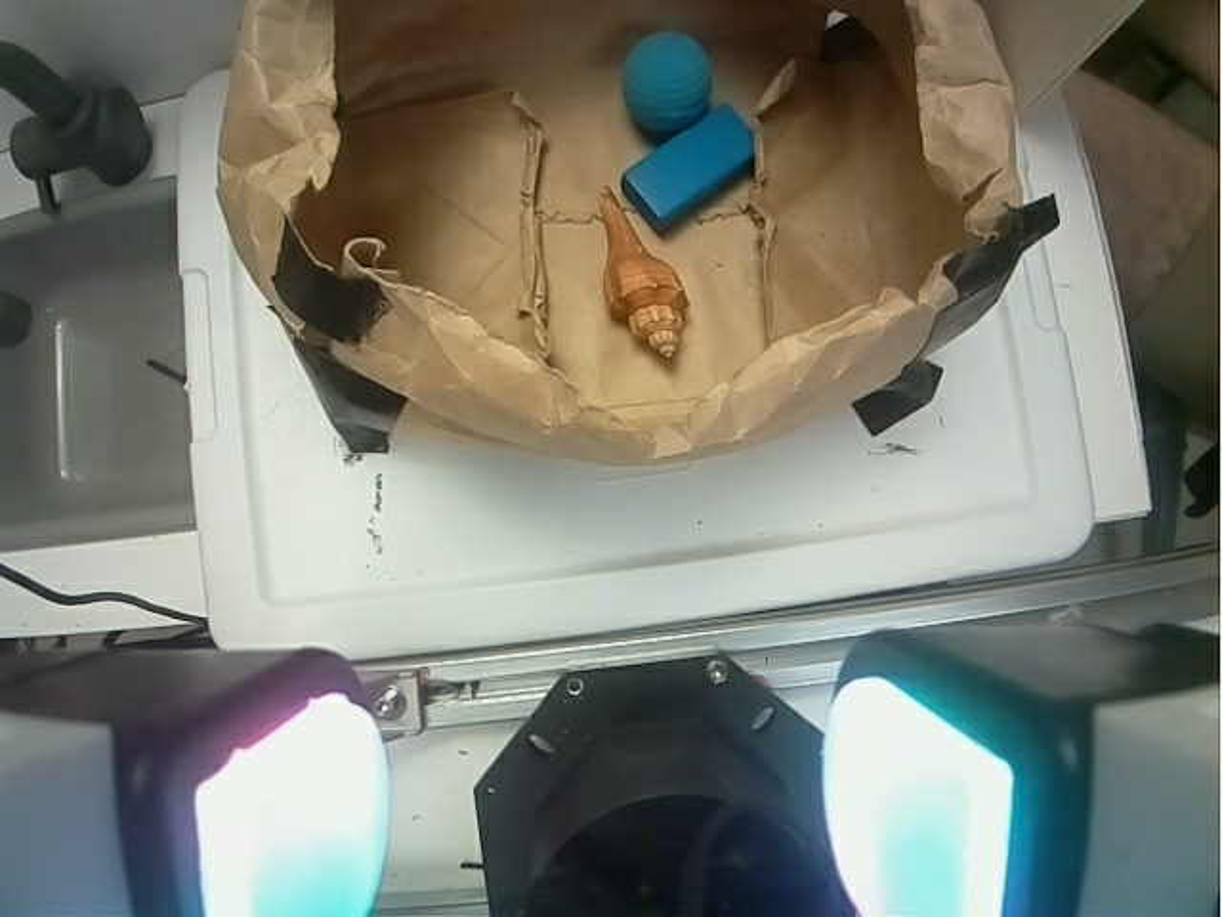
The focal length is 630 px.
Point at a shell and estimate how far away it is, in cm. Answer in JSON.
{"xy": [640, 285], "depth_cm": 26.4}
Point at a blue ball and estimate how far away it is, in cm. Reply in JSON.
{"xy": [667, 81], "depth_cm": 26.7}
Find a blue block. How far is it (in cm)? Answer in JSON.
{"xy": [690, 165], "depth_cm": 27.7}
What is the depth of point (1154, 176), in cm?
42.2
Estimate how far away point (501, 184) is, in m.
0.292
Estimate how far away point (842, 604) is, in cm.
28.3
